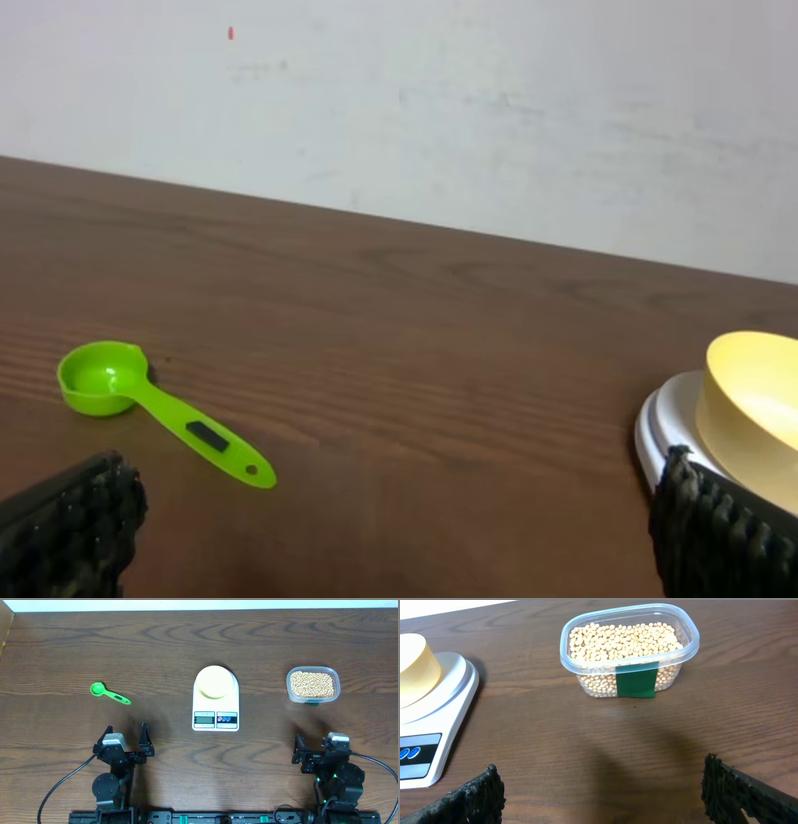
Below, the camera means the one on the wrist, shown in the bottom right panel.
Measured against the claw, the green label at (x=636, y=682) lies right.
The up/down offset of the pale yellow bowl at (x=413, y=659) from the tool axis, in the gripper's own frame, is 1.1 inches up.
The along-axis distance from the fingertips to the pale yellow bowl at (x=413, y=659) works out to 6.8 inches.
